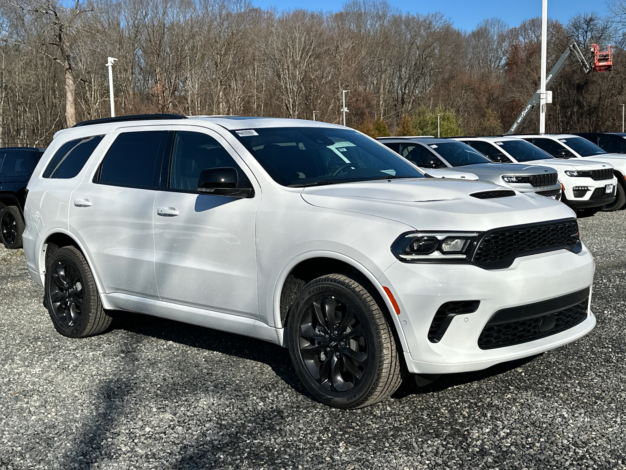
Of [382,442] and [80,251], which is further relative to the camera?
[80,251]

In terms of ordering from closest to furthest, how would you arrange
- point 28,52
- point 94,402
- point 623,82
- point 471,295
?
point 471,295 → point 94,402 → point 28,52 → point 623,82

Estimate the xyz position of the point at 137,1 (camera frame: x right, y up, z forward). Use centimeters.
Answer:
(-1788, 2375, 6806)

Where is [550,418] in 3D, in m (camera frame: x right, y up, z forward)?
(1.35, -1.05, 3.80)

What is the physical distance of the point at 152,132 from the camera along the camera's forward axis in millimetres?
5325

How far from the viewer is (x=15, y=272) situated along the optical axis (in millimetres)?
9599

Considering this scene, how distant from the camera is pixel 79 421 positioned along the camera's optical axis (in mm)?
3991

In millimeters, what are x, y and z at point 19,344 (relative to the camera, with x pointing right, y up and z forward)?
(-2514, -940, 5719)

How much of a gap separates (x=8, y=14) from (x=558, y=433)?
126 feet

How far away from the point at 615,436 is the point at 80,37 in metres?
29.9

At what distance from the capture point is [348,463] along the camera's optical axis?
3341mm

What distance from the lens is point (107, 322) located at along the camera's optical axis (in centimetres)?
579

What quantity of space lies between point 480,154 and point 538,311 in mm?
10449

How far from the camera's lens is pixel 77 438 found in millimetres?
3735

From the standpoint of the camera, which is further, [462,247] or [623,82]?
[623,82]

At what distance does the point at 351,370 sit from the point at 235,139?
185 cm

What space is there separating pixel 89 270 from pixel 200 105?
203 feet

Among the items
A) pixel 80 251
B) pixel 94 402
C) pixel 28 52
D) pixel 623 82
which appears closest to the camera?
pixel 94 402

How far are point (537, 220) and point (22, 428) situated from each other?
3252 mm

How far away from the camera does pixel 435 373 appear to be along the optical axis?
3.72m

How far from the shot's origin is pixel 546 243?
12.9 feet

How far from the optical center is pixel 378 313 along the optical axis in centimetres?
372

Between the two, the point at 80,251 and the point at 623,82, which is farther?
the point at 623,82
